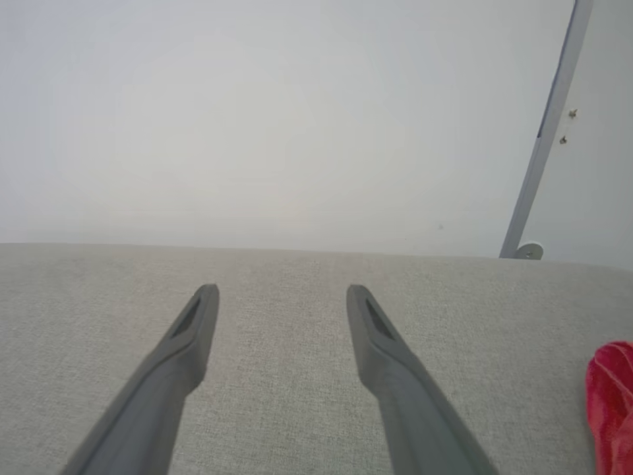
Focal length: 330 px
[request] Measure how far the point at (52, 309) and the point at (378, 194) are from each other. [cm] Tell me briefly.
[reply] 47.4 centimeters or so.
[request] Depth-wise, which is further back, the point at (245, 274) or the point at (331, 239)? Tell me briefly.
[reply] Probably the point at (331, 239).
[request] Depth order question: does the point at (295, 218) come after the point at (52, 309) going away from the camera? Return a boolean.
[reply] True
[request] what depth is the point at (586, 145) at
[cm] Tell me briefly.
[reply] It's 53.1 centimeters away.
